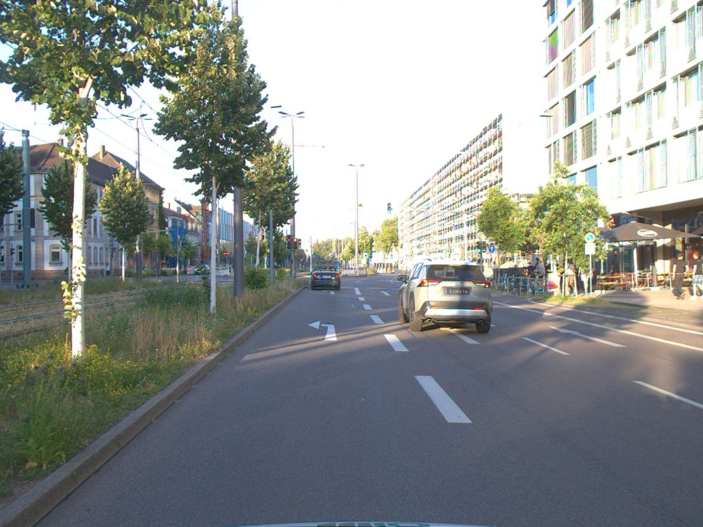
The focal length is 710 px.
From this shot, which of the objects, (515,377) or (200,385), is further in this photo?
(515,377)

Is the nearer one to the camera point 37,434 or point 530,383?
point 37,434

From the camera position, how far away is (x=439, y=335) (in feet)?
52.2

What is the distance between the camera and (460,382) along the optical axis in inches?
377

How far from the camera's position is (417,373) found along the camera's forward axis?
33.7ft

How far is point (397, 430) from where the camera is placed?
264 inches

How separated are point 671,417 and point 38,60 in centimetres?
814

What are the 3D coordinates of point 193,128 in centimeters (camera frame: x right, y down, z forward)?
(-403, -330, 1806)

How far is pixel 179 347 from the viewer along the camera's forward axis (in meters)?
11.2

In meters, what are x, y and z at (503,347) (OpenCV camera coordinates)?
(2.95, 1.55, 13.85)

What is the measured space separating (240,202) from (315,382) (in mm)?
14823

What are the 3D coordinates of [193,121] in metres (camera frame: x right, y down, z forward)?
(-4.01, -3.43, 17.89)

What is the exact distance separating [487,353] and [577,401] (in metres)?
4.46

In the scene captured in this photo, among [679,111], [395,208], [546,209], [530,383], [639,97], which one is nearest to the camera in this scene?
[530,383]

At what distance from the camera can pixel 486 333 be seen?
16.5 metres

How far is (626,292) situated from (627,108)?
12.3 metres

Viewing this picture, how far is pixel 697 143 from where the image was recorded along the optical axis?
112 ft

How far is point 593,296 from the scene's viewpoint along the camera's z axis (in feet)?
106

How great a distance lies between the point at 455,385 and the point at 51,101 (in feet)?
20.0

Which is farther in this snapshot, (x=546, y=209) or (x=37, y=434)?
(x=546, y=209)

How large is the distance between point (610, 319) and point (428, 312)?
28.6ft

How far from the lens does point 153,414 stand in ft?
22.2

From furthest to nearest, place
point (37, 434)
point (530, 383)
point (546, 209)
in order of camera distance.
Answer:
point (546, 209) > point (530, 383) > point (37, 434)
